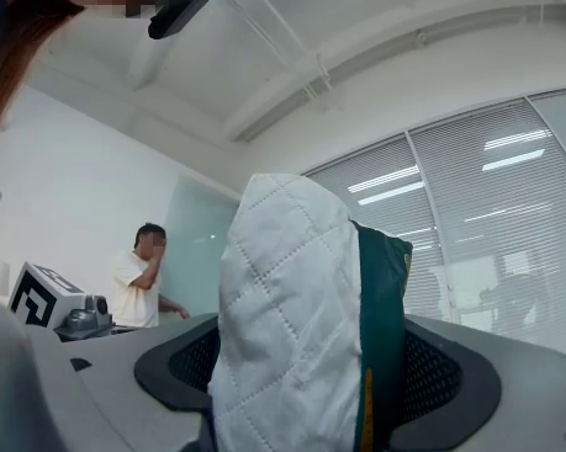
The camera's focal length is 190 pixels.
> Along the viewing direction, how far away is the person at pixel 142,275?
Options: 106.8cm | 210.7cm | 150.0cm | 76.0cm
106.8cm
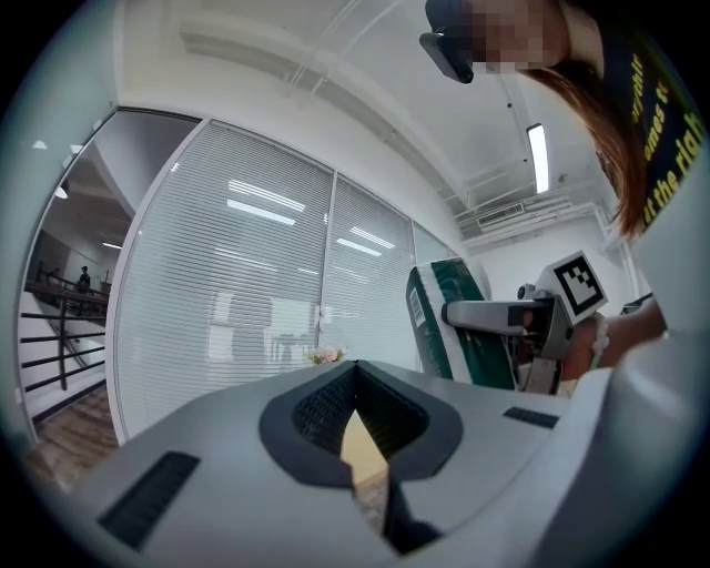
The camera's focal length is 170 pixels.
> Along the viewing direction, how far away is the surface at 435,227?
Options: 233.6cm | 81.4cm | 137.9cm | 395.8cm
233.6cm
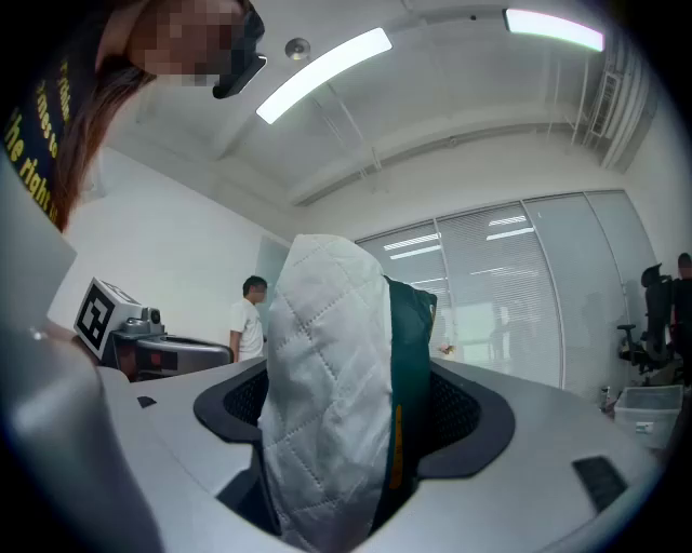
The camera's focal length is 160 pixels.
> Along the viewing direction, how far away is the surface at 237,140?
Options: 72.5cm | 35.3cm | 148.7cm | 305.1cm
148.7cm
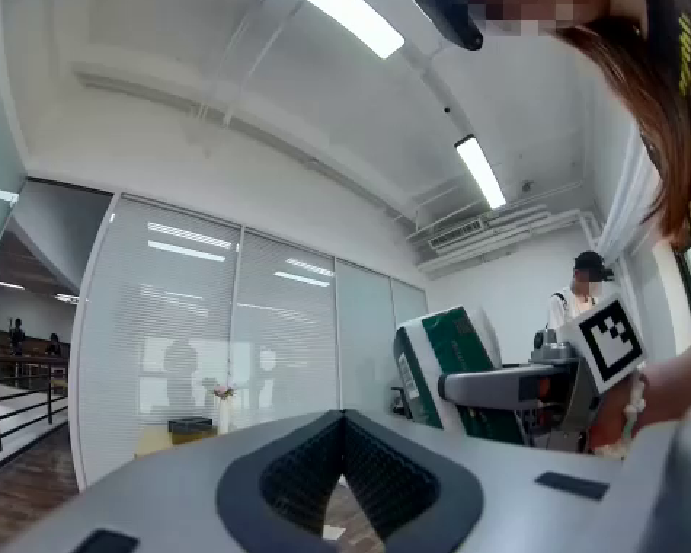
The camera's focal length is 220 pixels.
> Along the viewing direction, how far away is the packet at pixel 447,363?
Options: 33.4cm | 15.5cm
15.5cm
